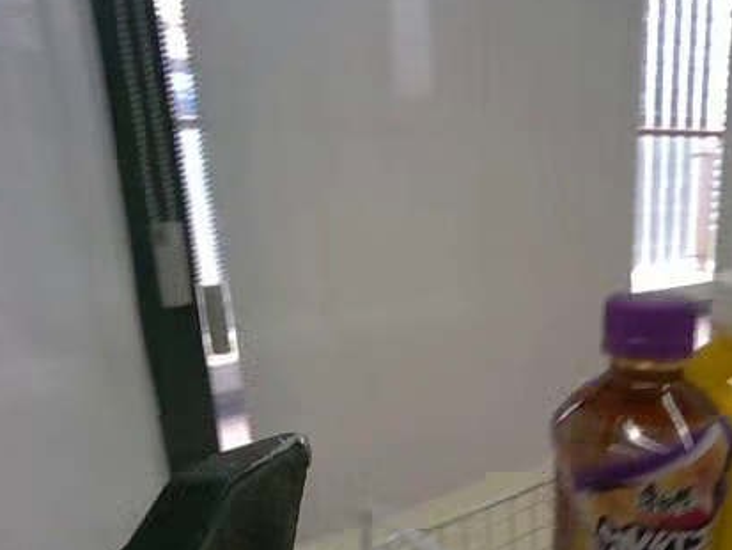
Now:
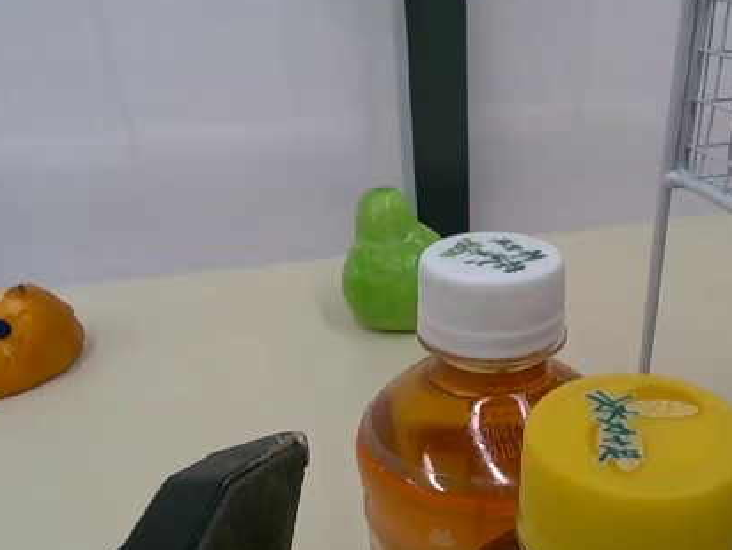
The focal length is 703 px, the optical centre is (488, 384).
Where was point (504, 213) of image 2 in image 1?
hidden
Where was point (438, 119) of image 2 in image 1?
[191, 450]
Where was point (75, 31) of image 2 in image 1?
out of view
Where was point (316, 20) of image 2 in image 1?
[59, 387]
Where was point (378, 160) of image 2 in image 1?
[134, 494]
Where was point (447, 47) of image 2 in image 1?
[193, 390]
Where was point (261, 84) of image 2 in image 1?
[2, 451]
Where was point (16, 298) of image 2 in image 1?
out of view
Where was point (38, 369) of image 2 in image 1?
out of view
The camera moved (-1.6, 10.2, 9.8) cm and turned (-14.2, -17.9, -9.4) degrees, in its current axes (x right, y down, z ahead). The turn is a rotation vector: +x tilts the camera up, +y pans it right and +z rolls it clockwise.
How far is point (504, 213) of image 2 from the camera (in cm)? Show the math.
Same point in image 1: hidden, so can't triangulate
Depth by eye ≈ 74.9 cm
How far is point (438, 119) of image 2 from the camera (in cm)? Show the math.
Same point in image 1: (191, 450)
Lens distortion: small
Without the rotation = (191, 450) rotated by (14.2, 17.9, 9.4) degrees = (432, 247)
Parallax in y = 247 - 119 = 128 px
Pixels from centre = 247 - 384 = -137 px
Depth = (focal length * move down - pixels from centre * move ahead) / parallax = (703 * 10.2 - (-137) * 9.8) / 128 = (7170.6 - (-1342.6)) / 128 = 8513.2 / 128 = 66.5 cm
